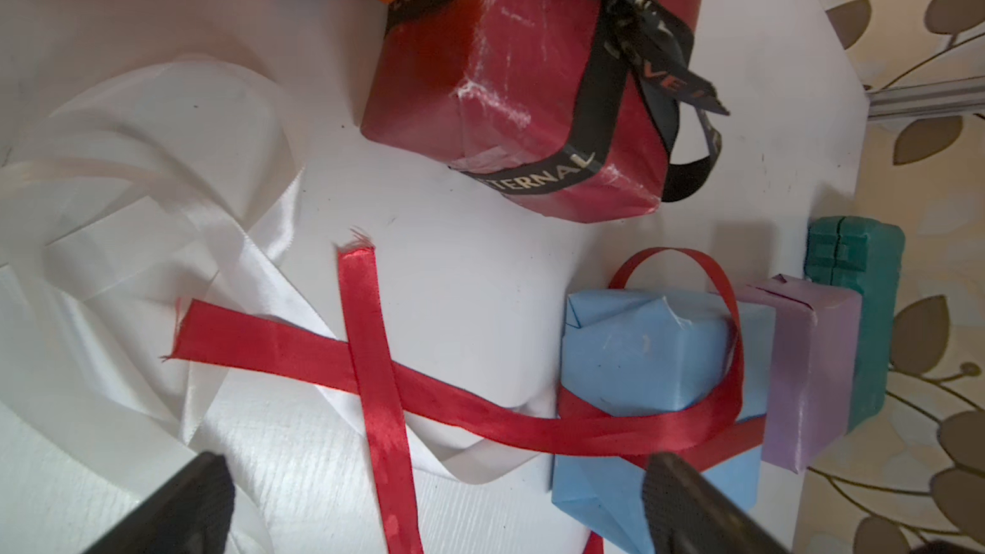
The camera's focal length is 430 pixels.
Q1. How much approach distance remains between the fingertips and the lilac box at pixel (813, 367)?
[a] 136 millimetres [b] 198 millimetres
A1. [b]

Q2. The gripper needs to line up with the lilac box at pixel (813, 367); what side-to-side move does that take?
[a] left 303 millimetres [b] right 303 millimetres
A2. [b]

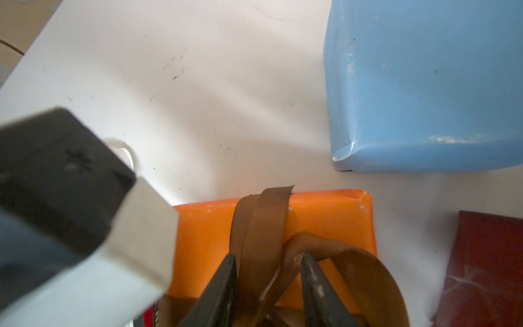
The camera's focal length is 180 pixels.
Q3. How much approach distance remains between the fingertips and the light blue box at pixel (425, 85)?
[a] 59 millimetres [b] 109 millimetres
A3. [a]

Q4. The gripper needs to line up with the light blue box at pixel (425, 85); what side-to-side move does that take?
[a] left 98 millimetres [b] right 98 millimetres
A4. [b]

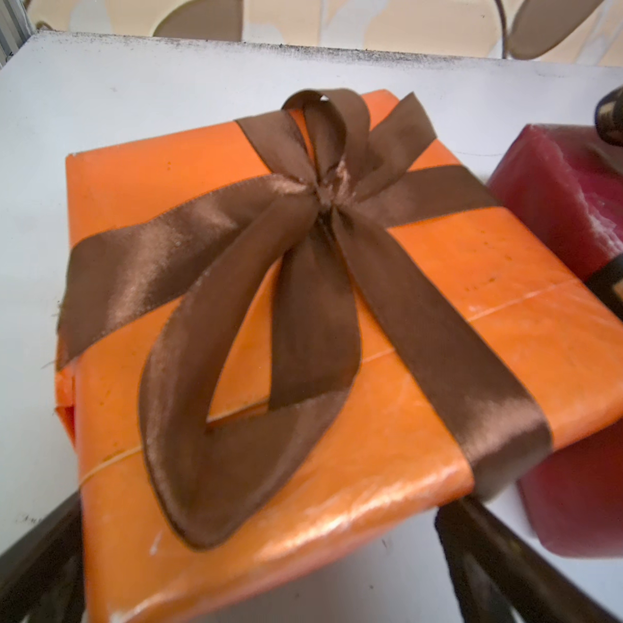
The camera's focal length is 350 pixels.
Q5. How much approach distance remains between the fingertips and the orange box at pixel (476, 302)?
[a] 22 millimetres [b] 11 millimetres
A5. [a]

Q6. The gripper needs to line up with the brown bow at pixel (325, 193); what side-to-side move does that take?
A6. Right 18 millimetres

